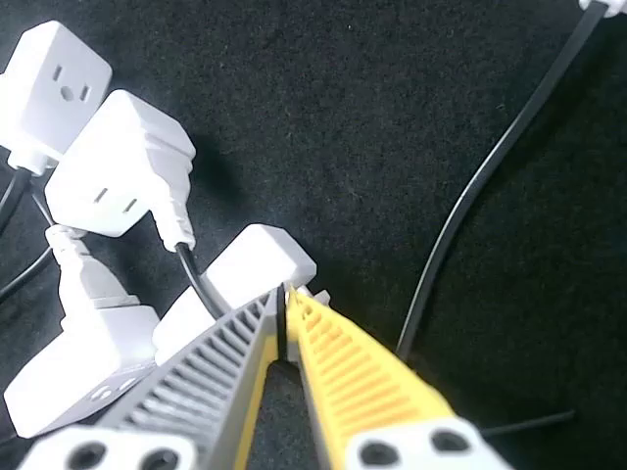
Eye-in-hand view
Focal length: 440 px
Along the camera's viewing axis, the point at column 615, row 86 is 13.7 cm out.
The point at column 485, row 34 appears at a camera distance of 15.0 cm.
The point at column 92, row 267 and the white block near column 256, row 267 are 6.1 cm apart.
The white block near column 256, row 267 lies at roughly 13.0 cm from the camera.
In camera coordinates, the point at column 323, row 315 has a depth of 11.8 cm.
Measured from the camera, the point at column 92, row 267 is 15.1 cm away.
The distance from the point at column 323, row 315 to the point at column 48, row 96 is 12.5 cm.
